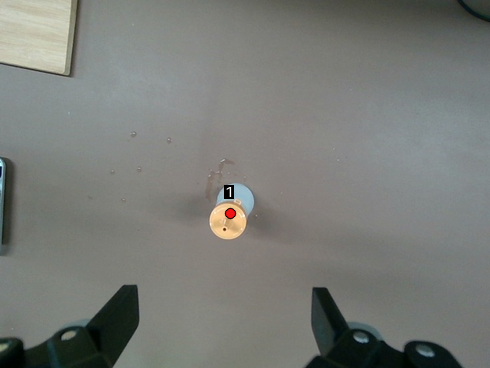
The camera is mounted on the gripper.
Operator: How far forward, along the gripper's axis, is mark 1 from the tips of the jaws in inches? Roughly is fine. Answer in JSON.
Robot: {"value_in": 10}
